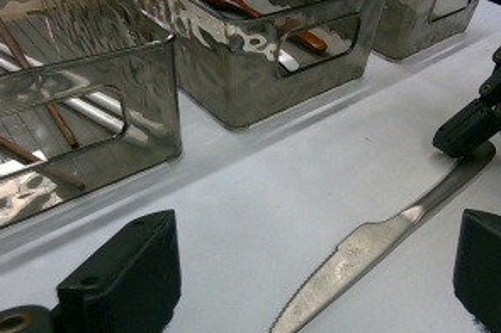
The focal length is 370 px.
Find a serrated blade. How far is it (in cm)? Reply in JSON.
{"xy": [328, 284], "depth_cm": 18.6}
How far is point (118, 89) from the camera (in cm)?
17.7
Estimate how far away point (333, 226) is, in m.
0.212
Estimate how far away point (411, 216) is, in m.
0.223
